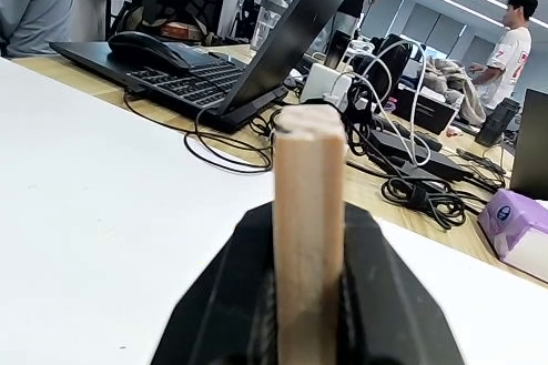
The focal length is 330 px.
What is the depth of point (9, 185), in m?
0.220
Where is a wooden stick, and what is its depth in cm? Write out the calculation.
Position in the image: (308, 208)
Edge pixels: (277, 281), (339, 281)
Size in pixels = 339 - 277 = 62 px
Real size ≈ 1.2 cm
Depth = focal length · real size / size in pixels = 330 · 1.2 / 62 = 6.4 cm
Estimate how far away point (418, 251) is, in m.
0.360
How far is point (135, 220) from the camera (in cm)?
23.7
